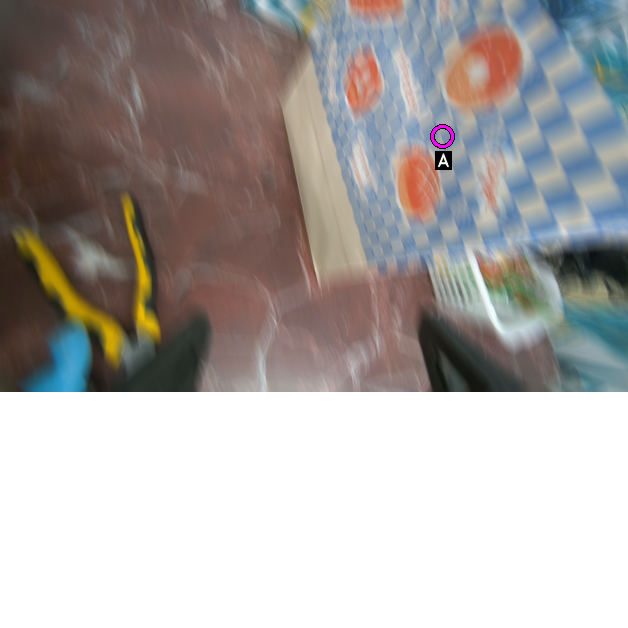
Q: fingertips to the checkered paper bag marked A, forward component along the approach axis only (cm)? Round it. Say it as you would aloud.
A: Ten centimetres
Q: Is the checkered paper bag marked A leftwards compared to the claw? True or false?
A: False
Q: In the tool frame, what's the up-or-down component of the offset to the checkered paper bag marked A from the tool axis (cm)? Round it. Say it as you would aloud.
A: Up by five centimetres
